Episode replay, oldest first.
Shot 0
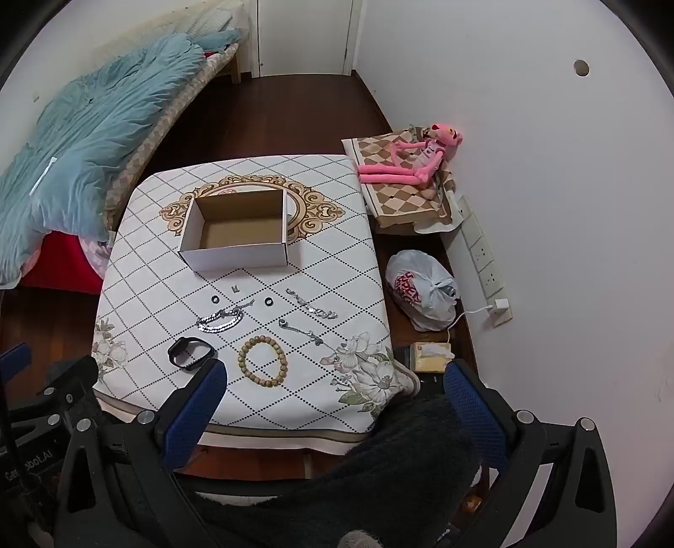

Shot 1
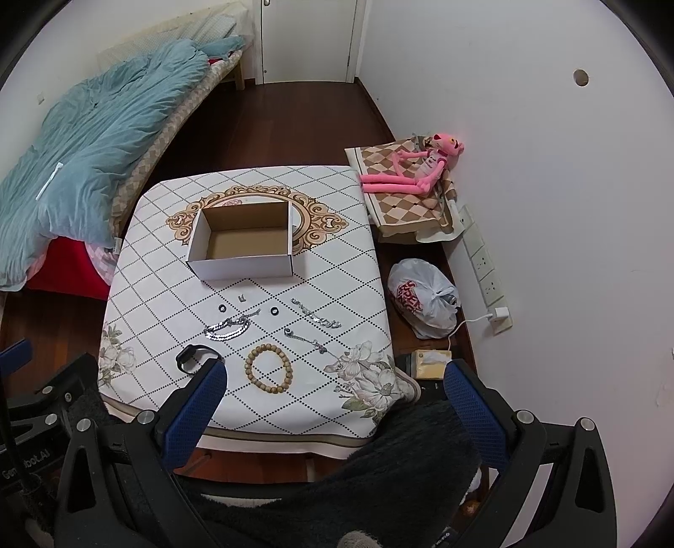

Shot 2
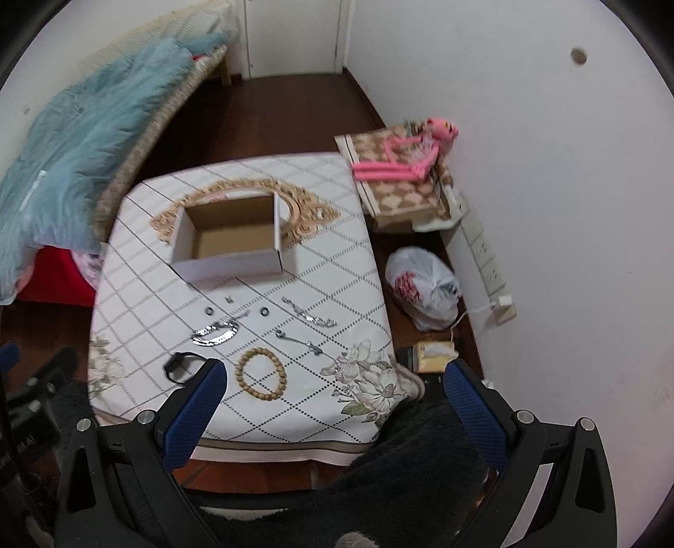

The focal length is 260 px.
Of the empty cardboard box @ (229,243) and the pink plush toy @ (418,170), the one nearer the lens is the empty cardboard box.
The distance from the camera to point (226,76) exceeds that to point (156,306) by 121.1 centimetres.
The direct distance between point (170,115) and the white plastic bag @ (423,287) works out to 123.3 centimetres.
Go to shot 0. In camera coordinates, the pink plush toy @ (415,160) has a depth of 86.6 centimetres.
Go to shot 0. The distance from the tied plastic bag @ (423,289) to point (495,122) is 57.2 centimetres.
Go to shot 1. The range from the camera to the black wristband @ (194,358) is 38.3 centimetres.
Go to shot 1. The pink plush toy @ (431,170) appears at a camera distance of 82.8 centimetres.
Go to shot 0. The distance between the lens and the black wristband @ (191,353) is 36.8 centimetres.
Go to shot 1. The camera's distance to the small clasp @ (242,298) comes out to 43.9 centimetres.
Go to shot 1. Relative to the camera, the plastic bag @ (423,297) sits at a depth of 77.2 centimetres.
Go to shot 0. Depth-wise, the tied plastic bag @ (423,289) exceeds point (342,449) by 40.2 centimetres.
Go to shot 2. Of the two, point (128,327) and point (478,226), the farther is point (478,226).
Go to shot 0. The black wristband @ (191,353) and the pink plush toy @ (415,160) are 93.5 centimetres apart.
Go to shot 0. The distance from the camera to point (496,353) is 66.9 centimetres.
